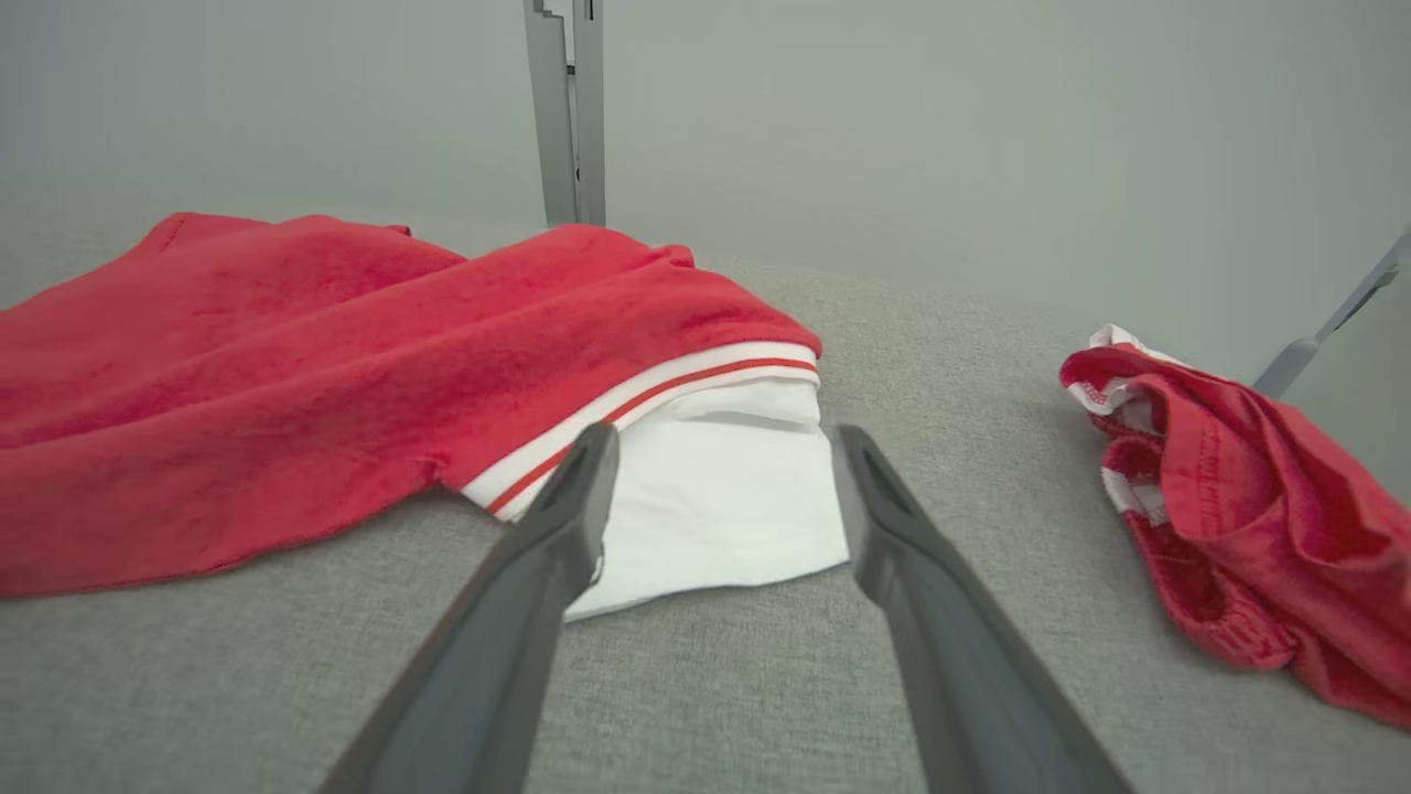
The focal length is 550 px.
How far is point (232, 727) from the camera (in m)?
0.137
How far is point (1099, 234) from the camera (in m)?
0.633
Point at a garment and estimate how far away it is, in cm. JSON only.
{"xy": [1271, 530], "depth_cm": 16.4}
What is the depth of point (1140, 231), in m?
0.627
